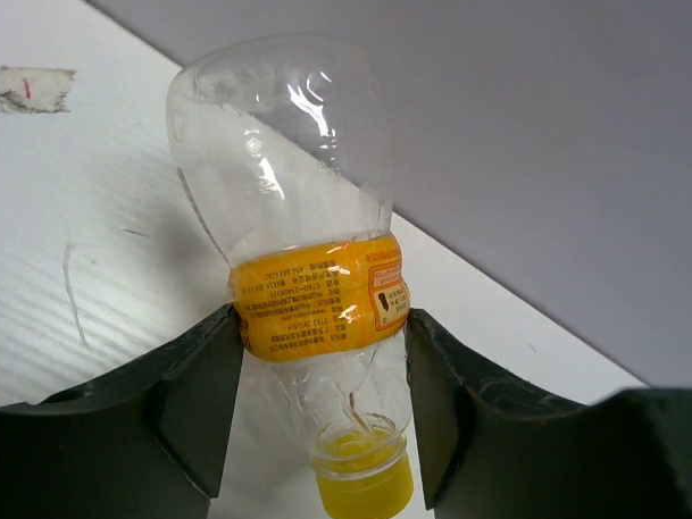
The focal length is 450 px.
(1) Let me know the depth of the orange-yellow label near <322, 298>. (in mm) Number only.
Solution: 114
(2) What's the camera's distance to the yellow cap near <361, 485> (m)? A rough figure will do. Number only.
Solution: 0.13
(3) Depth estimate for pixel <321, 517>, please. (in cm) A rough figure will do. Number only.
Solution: 18
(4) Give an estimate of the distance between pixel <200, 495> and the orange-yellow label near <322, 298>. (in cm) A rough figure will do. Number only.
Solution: 5
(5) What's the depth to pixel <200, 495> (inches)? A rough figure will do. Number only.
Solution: 4
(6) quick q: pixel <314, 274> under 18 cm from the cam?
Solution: yep
